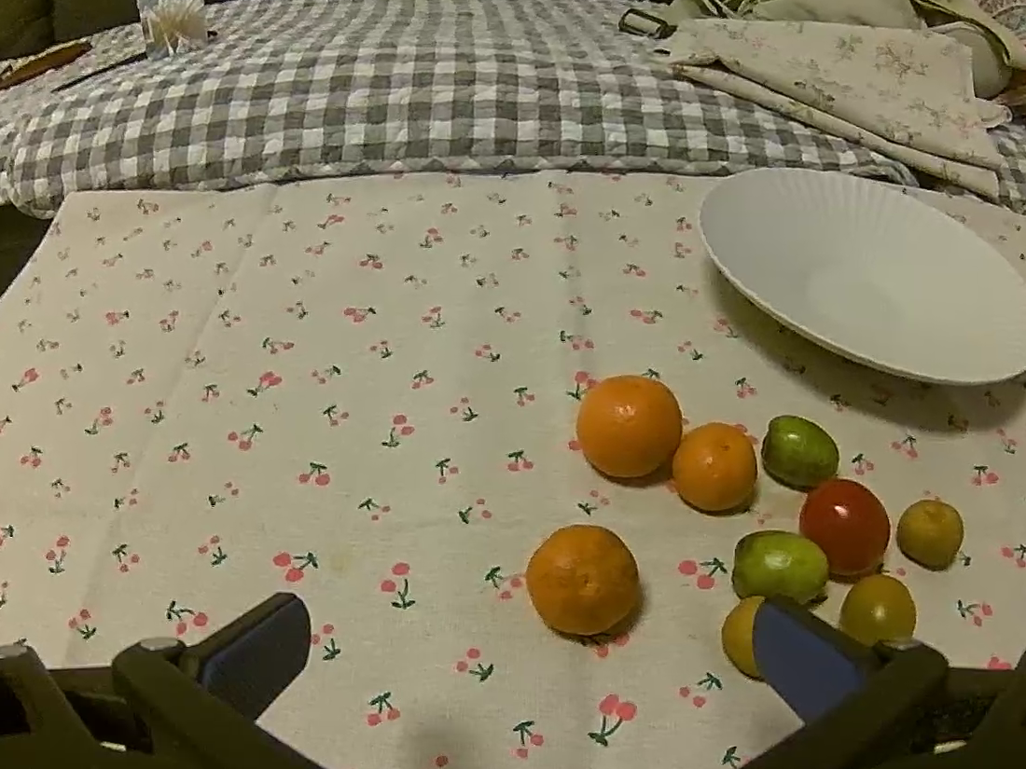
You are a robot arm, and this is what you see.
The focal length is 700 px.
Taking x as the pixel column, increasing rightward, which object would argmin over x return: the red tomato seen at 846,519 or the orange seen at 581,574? The orange.
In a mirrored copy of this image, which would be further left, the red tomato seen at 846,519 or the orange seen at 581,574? The red tomato.
